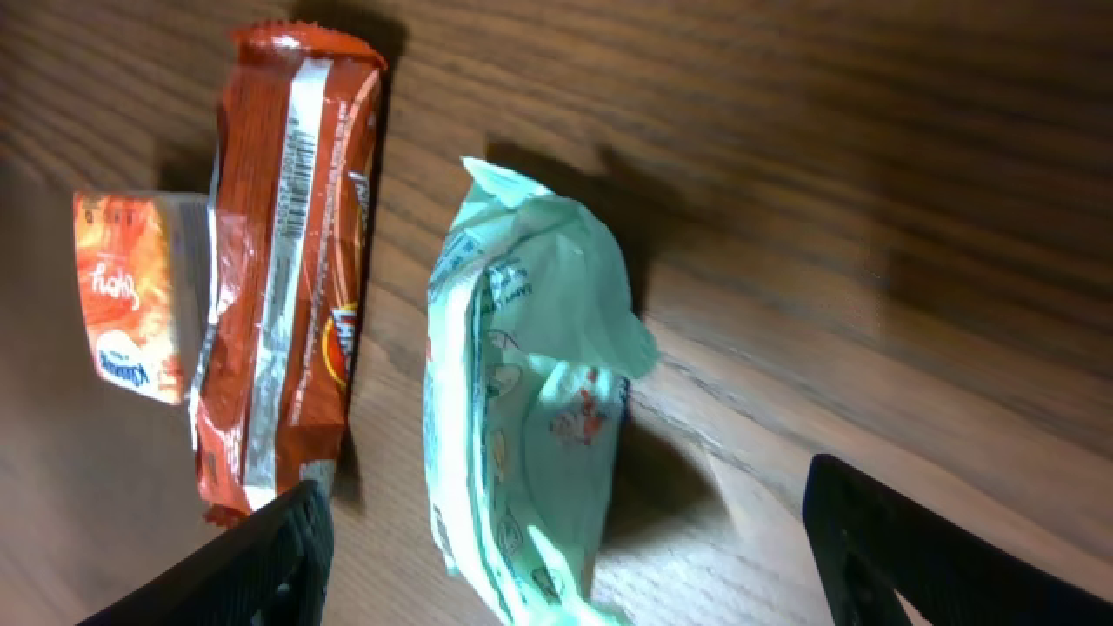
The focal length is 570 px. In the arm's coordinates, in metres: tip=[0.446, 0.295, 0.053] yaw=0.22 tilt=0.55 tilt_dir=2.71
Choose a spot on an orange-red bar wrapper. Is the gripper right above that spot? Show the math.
Orange-red bar wrapper: at (299, 103)
Going straight down, the gripper lands at: (654, 421)
Offset right in the image ≈ -0.099 m
Offset up in the image ≈ 0.087 m
Image right, in the arm's axes = (cos(yaw), sin(yaw)) = (cos(0.22), sin(0.22)) = (0.976, 0.218)
Image up, in the arm's axes = (-sin(yaw), cos(yaw)) = (-0.218, 0.976)
Move = offset right × image right + offset up × image up = -0.099 × (0.976, 0.218) + 0.087 × (-0.218, 0.976) = (-0.116, 0.063) m
New position = tip + move = (0.446, 0.295) + (-0.116, 0.063) = (0.330, 0.358) m
Distance to move = √((-0.116)² + 0.063²) = 0.132 m
Lined up (within 0.02 m)? 0.132 ≥ 0.02, so no
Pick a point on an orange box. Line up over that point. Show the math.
Orange box: at (141, 232)
Going straight down, the gripper lands at: (654, 421)
Offset right in the image ≈ -0.167 m
Offset up in the image ≈ 0.051 m
Image right, in the arm's axes = (cos(yaw), sin(yaw)) = (cos(0.22), sin(0.22)) = (0.976, 0.218)
Image up, in the arm's axes = (-sin(yaw), cos(yaw)) = (-0.218, 0.976)
Move = offset right × image right + offset up × image up = -0.167 × (0.976, 0.218) + 0.051 × (-0.218, 0.976) = (-0.174, 0.013) m
New position = tip + move = (0.446, 0.295) + (-0.174, 0.013) = (0.272, 0.308) m
Distance to move = √((-0.174)² + 0.013²) = 0.174 m
Already lined up (within 0.02 m)? 0.174 ≥ 0.02, so no
